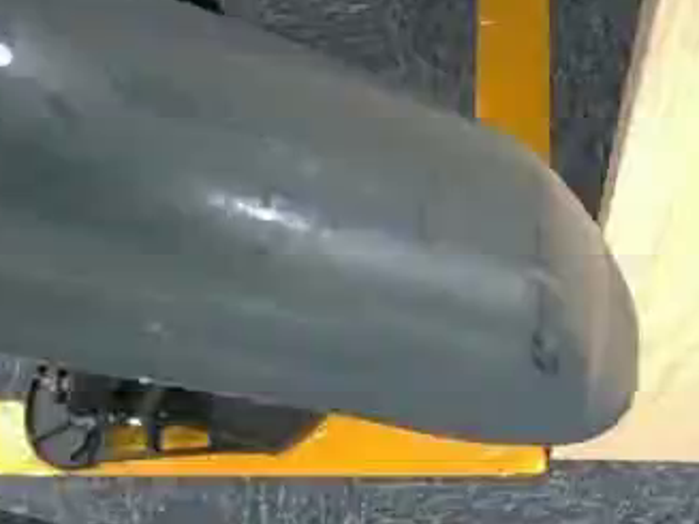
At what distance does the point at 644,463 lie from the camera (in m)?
0.663

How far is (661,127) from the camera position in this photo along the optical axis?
257 mm

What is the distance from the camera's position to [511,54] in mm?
804

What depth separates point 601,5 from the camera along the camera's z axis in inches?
31.88

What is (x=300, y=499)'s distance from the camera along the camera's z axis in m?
0.688

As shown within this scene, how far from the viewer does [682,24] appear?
219mm

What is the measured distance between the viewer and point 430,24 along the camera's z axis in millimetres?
824

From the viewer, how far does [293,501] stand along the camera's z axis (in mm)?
688

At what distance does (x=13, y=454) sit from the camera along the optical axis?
0.731 m
